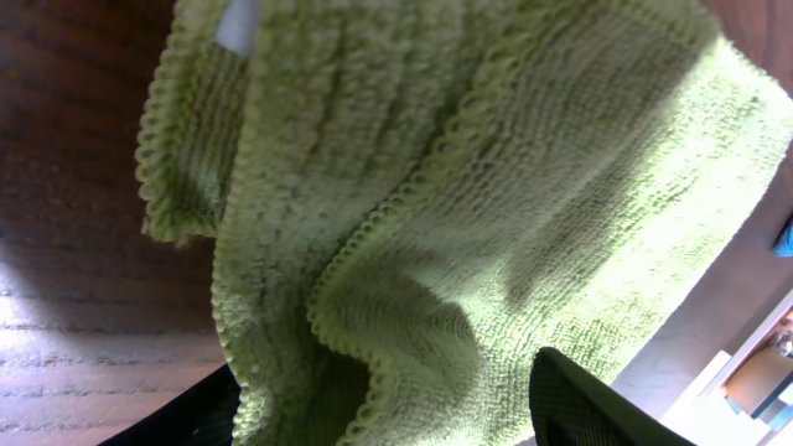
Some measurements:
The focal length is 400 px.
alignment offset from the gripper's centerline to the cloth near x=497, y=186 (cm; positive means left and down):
-2.2, -4.1
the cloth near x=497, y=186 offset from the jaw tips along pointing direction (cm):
1.1
